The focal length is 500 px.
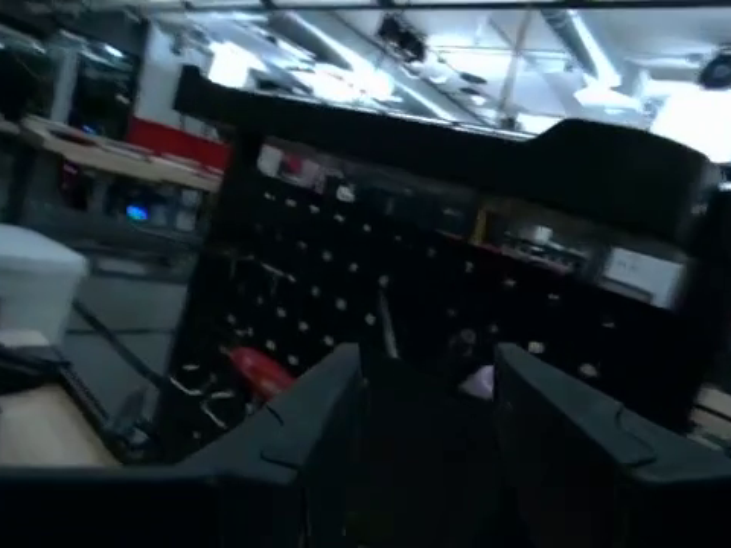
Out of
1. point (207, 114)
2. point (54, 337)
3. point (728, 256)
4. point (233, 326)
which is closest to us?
point (728, 256)

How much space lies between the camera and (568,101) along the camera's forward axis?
14.240 feet

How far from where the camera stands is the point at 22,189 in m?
2.27

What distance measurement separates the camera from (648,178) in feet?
0.66

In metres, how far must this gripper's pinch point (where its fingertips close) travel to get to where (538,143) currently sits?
0.15

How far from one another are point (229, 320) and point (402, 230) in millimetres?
215

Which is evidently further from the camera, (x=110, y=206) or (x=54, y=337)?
(x=110, y=206)

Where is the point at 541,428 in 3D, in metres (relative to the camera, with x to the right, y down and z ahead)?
(0.028, 0.025, 0.078)

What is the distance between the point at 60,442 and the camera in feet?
1.86

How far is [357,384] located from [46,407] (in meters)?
0.68

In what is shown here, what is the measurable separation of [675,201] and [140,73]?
16.916 ft

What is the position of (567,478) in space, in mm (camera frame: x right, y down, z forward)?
(29, 30, 70)

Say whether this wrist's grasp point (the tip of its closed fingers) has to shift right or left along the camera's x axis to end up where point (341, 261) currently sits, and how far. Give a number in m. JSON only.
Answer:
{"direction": "left", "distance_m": 0.032}

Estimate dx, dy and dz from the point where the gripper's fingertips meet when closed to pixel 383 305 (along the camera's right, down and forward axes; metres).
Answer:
(0.001, 0.005, 0.272)

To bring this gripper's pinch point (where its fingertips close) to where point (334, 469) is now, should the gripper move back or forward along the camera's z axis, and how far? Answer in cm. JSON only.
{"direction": "back", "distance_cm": 3.2}

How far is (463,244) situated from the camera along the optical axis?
0.35 metres

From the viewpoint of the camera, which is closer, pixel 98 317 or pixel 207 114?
pixel 207 114

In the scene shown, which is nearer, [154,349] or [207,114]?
[207,114]

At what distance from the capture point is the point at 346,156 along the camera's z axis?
29.9 centimetres

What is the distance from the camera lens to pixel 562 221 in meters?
0.24

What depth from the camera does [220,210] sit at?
0.52 m

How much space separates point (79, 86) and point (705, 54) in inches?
204.54

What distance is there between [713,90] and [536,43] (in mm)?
1433

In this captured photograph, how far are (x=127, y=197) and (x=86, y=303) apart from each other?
94.8cm

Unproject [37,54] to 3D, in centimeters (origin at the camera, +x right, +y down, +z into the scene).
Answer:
(-278.0, -186.3, 417.3)

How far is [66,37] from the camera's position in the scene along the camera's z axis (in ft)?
13.95

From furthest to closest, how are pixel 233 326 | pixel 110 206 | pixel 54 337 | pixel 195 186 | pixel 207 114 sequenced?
1. pixel 110 206
2. pixel 195 186
3. pixel 54 337
4. pixel 233 326
5. pixel 207 114
